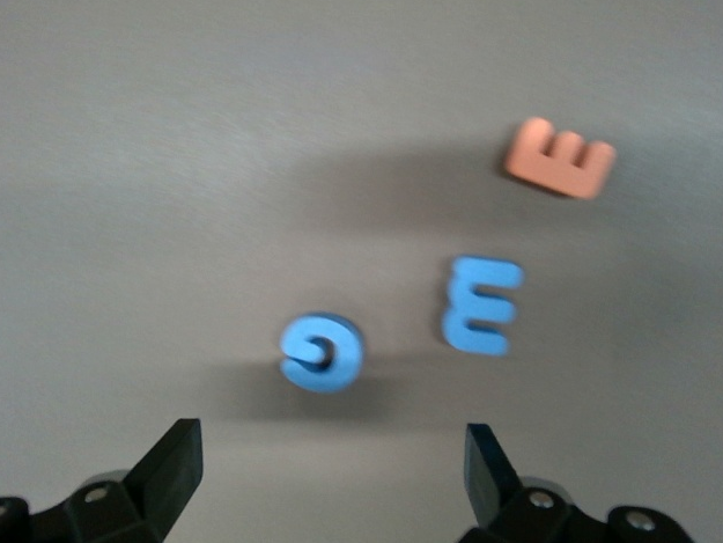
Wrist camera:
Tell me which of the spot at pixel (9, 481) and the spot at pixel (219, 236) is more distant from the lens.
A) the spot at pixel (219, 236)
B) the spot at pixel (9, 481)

B) the spot at pixel (9, 481)

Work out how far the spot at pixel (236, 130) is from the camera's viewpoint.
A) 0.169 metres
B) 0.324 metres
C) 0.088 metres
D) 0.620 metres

A) 0.169 metres

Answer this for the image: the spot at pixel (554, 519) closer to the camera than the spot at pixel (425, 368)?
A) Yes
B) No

A) Yes

